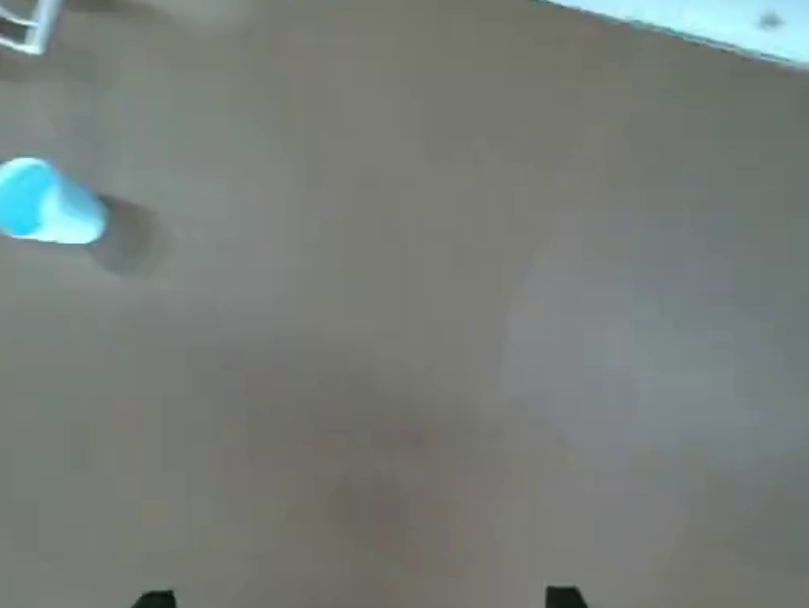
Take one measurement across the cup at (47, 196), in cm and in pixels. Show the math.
Physical span ≈ 7.4 cm
Endpoints: (42, 241), (52, 164)
Apparent span = √((52 - 42)² + (241 - 164)²) = 78 px
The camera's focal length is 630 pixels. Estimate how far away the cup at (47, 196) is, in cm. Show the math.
Distance = focal length · physical span / apparent span = 630 · 7.4 / 78 = 59.8 cm
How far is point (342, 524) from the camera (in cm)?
61.2
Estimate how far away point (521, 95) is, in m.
0.583
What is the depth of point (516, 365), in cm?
58.2
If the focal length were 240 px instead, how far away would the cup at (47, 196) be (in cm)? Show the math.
Distance = focal length · physical span / apparent span = 240 · 7.4 / 78 = 22.8 cm
